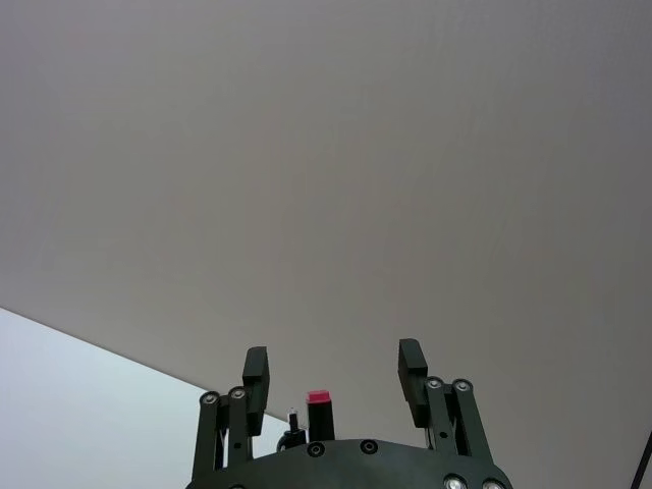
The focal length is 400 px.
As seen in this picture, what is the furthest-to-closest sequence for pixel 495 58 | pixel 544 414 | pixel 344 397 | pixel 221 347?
pixel 221 347, pixel 344 397, pixel 544 414, pixel 495 58

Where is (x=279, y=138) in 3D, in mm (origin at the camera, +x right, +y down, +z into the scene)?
(-37, -90, 339)

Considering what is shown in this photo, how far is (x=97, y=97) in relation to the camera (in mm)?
415

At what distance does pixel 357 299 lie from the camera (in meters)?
0.343

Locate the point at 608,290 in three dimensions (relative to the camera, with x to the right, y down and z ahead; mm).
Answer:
(187, 30, 261)

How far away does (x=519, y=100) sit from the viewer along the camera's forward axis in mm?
258

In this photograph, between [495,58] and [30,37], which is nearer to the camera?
[495,58]

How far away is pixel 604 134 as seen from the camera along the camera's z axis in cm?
24.2

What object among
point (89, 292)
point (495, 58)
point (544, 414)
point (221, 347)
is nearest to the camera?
point (495, 58)

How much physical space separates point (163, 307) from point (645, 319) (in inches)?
16.99

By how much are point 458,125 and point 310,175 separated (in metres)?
0.122

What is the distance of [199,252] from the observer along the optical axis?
40.7 centimetres

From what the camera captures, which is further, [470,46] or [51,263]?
[51,263]

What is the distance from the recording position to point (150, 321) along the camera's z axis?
46.3 cm

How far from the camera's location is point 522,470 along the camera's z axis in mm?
315

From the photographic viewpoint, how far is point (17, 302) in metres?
0.575

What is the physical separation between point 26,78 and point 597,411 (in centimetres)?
63.7

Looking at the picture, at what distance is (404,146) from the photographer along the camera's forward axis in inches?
11.65

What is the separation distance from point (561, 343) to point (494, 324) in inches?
1.78

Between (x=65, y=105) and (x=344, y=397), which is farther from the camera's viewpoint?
(x=65, y=105)

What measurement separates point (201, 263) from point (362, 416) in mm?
216

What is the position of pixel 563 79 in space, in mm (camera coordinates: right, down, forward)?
(148, -102, 245)

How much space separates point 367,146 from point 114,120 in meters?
0.277
